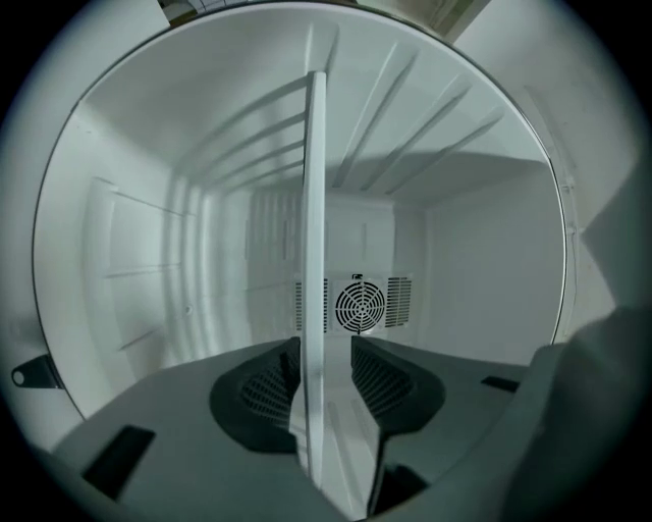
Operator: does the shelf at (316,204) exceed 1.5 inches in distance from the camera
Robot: yes
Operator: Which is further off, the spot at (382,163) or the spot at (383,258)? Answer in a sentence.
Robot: Ranking the spot at (382,163) and the spot at (383,258) by depth, the farther comes out as the spot at (383,258).
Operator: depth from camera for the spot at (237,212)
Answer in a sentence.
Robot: Relative to the camera, the spot at (237,212) sits at a depth of 7.9 inches.
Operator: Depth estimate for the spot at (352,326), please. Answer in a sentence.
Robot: The camera sees the spot at (352,326) at a depth of 9.0 inches.
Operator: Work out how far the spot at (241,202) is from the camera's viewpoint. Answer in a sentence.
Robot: The estimated depth of the spot at (241,202) from the camera is 7.9 inches.
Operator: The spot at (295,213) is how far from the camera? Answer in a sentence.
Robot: In camera coordinates, the spot at (295,213) has a depth of 8.4 inches.
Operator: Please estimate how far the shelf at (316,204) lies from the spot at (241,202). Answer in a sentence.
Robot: The actual distance between the shelf at (316,204) and the spot at (241,202) is close to 7.5 inches.
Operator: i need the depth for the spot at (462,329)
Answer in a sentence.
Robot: Relative to the camera, the spot at (462,329) sits at a depth of 6.8 inches.
